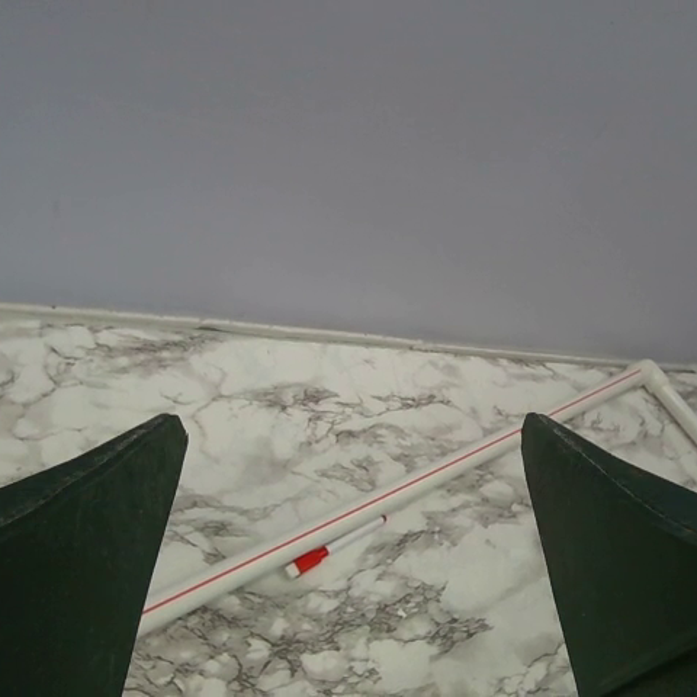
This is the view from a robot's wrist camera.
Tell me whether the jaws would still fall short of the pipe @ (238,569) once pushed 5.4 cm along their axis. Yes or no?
Yes.
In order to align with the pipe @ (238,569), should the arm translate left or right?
I'd say left.
